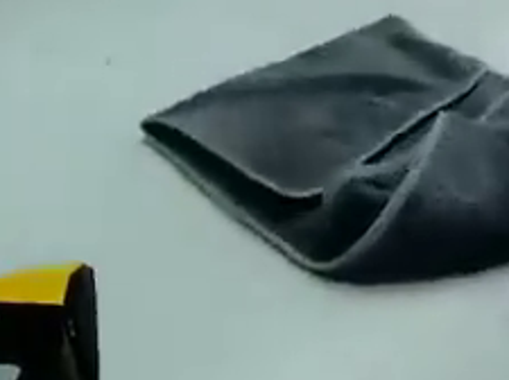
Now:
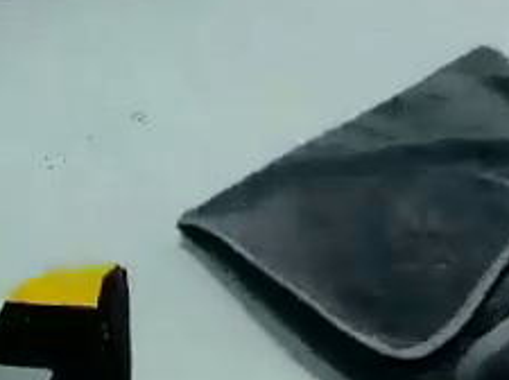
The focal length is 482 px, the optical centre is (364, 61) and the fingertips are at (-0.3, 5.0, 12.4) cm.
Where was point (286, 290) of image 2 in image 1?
[219, 158]
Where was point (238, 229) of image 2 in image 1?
[186, 122]
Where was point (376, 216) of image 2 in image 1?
[286, 118]
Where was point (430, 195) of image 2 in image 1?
[328, 109]
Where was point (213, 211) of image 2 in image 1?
[168, 114]
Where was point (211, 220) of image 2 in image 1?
[167, 118]
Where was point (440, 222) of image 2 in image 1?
[332, 124]
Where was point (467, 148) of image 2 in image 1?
[363, 81]
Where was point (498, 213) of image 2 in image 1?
[379, 121]
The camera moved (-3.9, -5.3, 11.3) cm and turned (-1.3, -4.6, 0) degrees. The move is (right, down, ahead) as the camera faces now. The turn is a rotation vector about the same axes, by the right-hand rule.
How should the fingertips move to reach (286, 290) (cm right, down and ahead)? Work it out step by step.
Same point in image 1: (219, 158)
Lens distortion: too large to triangulate
Depth ≈ 22.4 cm
Right of the camera ≈ -4.0 cm
Down from the camera ≈ 11.7 cm
Offset = (right, down, depth) - fingertips = (-4.0, 11.7, 22.4) - (-0.3, 5.0, 12.4) = (-3.7, 6.7, 10.0) cm
If I closed now, would that point be between the fingertips? no
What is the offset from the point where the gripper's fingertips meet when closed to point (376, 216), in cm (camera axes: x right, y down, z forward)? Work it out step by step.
Same point in image 1: (286, 118)
Lens distortion: small
With the camera's turn undone = (286, 118) rotated by (1.3, 4.6, 0) degrees = (325, 106)
Shift in y = 106 - 216 = -110 px
Pixels from centre = 106 - 61 = 45 px
Depth = (focal length × move down - pixels from centre × move ahead) / shift = (482 × (-5.3) - 45 × 11.3) / (-110) = (-2554.6 - 508.5) / (-110) = -3063.1 / (-110) = 27.8 cm
Right of the camera ≈ 0.7 cm
Down from the camera ≈ 9.3 cm
Offset = (right, down, depth) - fingertips = (0.7, 9.3, 27.8) - (-0.3, 5.0, 12.4) = (1.0, 4.3, 15.4) cm
If I closed now, would that point be between the fingertips? no
